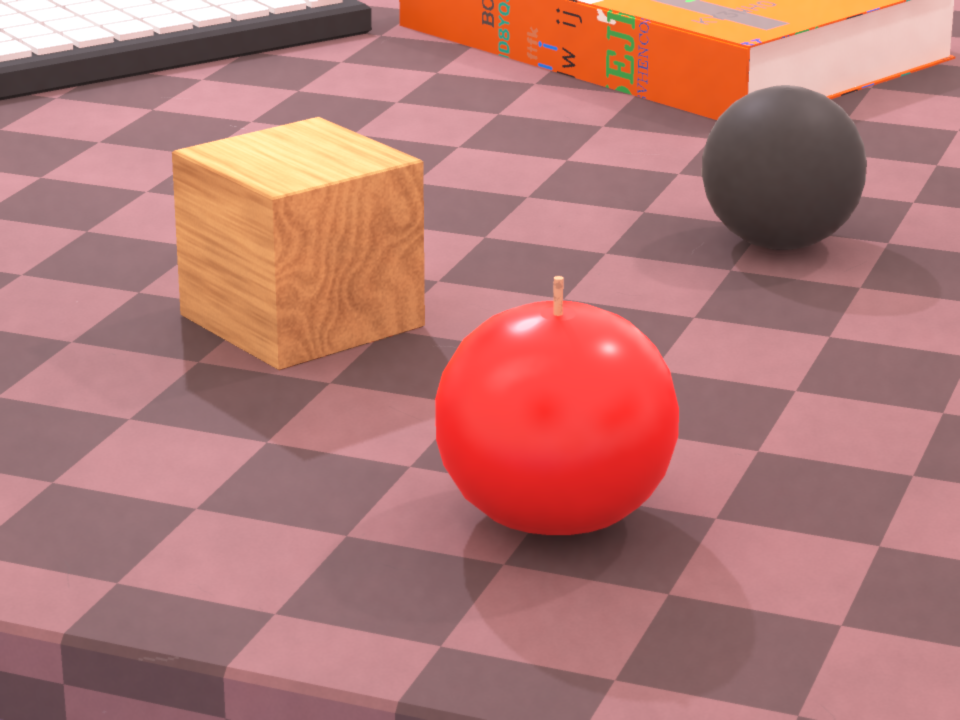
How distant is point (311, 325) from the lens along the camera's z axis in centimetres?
74.3

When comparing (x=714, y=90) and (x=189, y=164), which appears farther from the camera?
(x=714, y=90)

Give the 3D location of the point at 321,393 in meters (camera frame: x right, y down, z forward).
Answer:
(-0.048, 0.010, 0.726)

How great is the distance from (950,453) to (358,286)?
19.0cm

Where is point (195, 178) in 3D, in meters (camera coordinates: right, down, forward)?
(-0.089, -0.057, 0.752)

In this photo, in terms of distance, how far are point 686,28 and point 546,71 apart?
8.3 centimetres

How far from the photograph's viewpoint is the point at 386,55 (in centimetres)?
105.5

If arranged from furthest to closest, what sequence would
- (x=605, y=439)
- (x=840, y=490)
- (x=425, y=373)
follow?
(x=425, y=373) > (x=840, y=490) > (x=605, y=439)

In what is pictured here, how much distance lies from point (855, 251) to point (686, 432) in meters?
0.163

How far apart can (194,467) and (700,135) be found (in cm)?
34.3

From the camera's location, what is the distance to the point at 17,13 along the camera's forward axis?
1064 millimetres

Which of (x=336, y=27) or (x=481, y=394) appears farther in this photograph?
(x=336, y=27)

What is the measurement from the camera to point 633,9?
99.8 centimetres

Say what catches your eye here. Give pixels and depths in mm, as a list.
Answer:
- block [300, 240]: 730 mm

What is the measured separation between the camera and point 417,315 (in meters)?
0.770

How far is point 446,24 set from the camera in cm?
107.5

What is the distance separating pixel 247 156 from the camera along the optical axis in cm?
75.4

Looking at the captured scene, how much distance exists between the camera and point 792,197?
0.805 m
